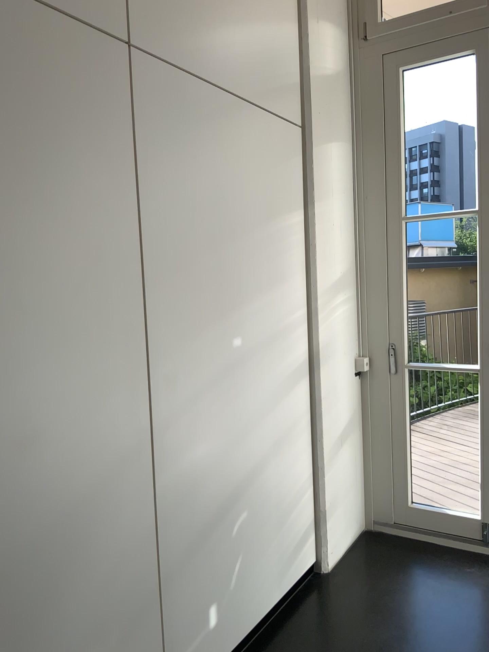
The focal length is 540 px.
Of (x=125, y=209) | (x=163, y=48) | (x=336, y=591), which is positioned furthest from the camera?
(x=336, y=591)

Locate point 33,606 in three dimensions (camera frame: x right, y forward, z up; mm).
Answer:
(-513, 1312, -681)

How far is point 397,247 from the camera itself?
2.88m

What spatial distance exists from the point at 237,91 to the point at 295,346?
112 cm

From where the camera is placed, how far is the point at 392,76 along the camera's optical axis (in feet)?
9.32

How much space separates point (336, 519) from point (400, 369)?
0.86 metres

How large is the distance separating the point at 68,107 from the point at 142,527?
47.3 inches

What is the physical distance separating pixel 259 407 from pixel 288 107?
1332 millimetres

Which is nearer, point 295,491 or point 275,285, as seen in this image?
point 275,285

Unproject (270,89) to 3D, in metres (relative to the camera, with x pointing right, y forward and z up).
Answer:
(0.10, 2.29, 0.99)

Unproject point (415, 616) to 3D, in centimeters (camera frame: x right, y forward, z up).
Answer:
(71, 228, -123)

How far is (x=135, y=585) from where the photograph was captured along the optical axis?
5.29 ft

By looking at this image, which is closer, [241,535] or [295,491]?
[241,535]

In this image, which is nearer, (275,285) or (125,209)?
(125,209)

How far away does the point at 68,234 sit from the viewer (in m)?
1.39

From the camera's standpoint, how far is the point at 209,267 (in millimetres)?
1924

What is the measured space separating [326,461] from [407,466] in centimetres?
58

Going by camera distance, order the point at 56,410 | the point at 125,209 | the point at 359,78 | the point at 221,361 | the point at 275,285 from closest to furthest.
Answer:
the point at 56,410
the point at 125,209
the point at 221,361
the point at 275,285
the point at 359,78

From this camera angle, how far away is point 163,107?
171 cm

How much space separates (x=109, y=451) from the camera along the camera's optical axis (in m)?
1.52

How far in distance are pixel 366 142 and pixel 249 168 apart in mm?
1045

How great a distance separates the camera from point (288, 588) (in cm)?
243

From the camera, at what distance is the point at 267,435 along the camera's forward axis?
2.29m
